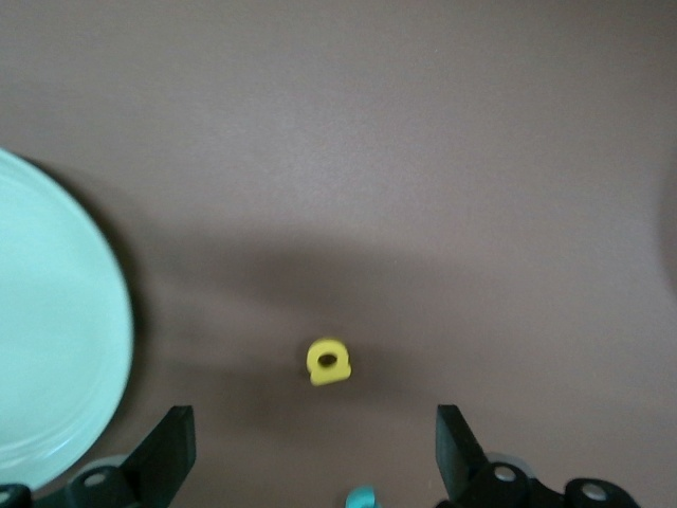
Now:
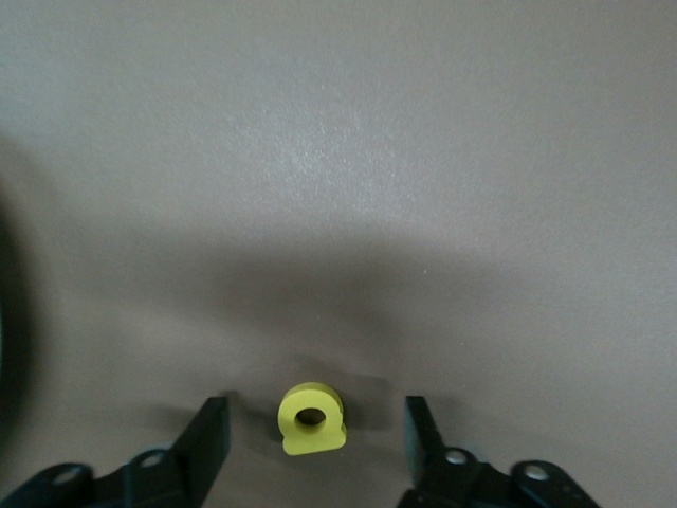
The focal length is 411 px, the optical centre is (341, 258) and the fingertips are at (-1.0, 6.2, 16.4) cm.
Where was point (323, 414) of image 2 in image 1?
[335, 358]
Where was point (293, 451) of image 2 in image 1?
[317, 382]
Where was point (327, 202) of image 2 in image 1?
[342, 208]
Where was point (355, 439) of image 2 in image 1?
[357, 373]
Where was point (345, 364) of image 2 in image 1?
[349, 325]
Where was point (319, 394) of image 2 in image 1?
[334, 343]
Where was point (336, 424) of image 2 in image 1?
[345, 363]
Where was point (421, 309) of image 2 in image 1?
[394, 290]
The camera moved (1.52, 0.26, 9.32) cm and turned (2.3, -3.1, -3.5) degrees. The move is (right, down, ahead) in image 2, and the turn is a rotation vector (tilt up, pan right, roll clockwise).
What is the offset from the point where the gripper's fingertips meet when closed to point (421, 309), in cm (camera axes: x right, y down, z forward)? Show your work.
In image 1: (394, 290)
Lens distortion: small
With the camera's turn undone = (394, 290) rotated by (-2.3, 3.1, 3.5) degrees = (414, 311)
Parallax in x = 414 − 421 = -7 px, too small to triangulate
Depth by eye ≈ 15.7 cm
Right of the camera = (x − centre x) × depth / focal length = (421 − 341) × 15.7 / 411 = 3.1 cm
Down from the camera = (y − centre y) × depth / focal length = (309 − 258) × 15.7 / 411 = 1.9 cm
Offset = (right, down, depth) − fingertips = (3.1, 1.9, 15.7) − (-1.0, 6.2, 16.4) = (4.1, -4.3, -0.7) cm
Between the fingers? no
